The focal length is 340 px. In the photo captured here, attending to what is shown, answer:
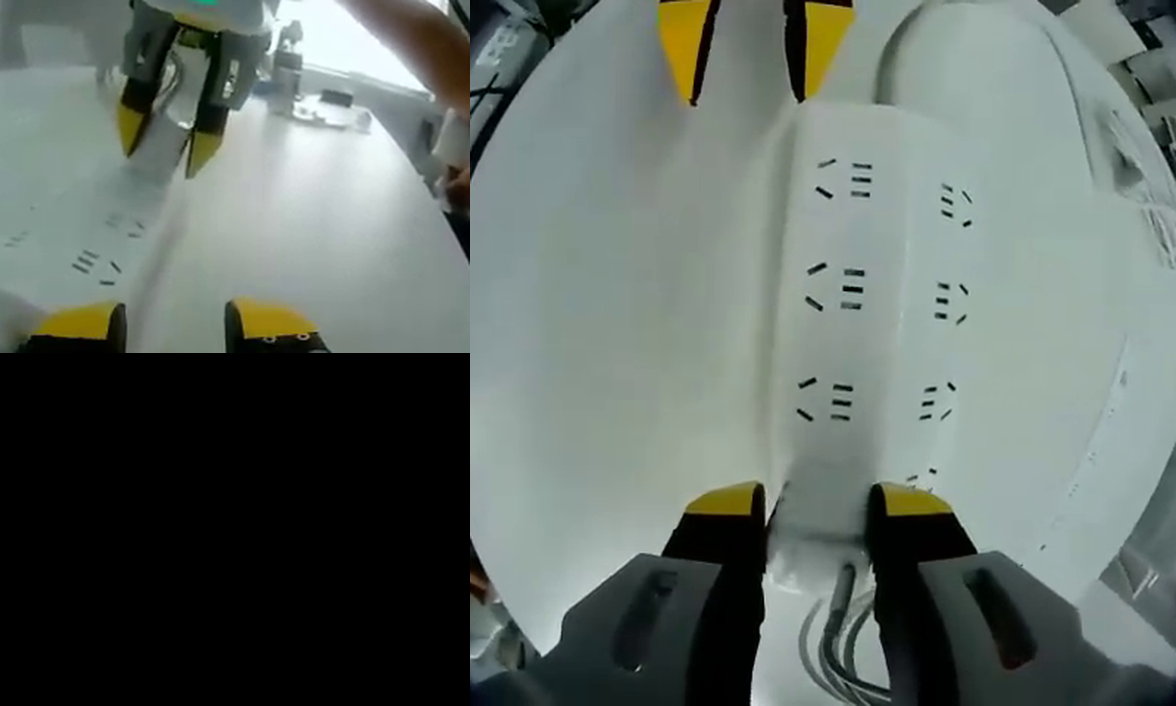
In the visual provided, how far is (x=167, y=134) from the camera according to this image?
0.24 m

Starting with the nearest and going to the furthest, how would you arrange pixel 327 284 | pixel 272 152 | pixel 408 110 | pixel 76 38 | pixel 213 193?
pixel 327 284, pixel 213 193, pixel 272 152, pixel 76 38, pixel 408 110

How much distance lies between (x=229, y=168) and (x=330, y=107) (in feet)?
3.03

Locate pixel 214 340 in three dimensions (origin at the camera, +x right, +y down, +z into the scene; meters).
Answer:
(-0.007, 0.085, 0.162)

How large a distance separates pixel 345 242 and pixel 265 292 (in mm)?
119

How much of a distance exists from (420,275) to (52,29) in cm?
149.1

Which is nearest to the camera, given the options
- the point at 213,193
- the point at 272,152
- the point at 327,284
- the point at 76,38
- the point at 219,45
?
the point at 219,45

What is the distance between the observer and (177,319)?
0.556 ft

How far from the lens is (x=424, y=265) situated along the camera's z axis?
27.6 centimetres

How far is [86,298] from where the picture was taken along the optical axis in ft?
0.42

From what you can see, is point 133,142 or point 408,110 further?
point 408,110

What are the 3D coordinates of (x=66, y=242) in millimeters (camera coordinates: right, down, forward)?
(-83, 35, 153)

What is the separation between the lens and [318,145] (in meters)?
0.64

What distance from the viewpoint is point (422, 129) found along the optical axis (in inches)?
73.45

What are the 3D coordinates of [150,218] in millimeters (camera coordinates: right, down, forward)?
(-53, 27, 209)

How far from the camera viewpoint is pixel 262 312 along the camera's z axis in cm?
10.8

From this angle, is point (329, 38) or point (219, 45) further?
point (329, 38)

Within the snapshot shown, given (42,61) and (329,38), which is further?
(329,38)

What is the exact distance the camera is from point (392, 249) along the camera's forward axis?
29.7cm

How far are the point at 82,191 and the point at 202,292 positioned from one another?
10.3 centimetres

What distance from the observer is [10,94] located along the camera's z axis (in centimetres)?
55.3

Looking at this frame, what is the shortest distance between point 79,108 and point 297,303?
498 mm

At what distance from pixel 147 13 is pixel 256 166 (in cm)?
28.0
